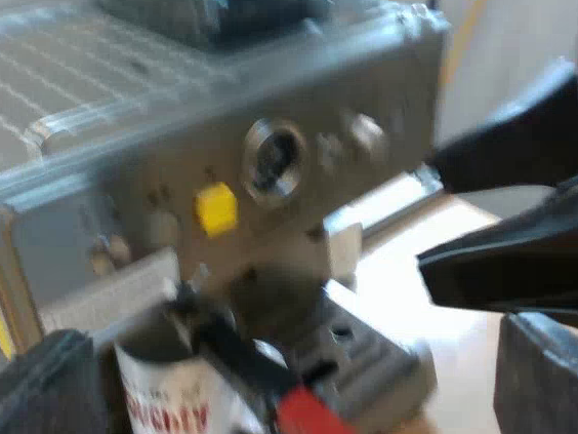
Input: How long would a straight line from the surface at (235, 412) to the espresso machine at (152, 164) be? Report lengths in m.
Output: About 0.236m
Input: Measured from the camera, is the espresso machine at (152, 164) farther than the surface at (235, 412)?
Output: No
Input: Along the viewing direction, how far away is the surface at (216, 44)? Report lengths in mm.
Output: About 353mm
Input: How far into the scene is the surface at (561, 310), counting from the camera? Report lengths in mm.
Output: About 194mm
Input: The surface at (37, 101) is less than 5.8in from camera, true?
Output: No
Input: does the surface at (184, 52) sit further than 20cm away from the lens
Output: Yes
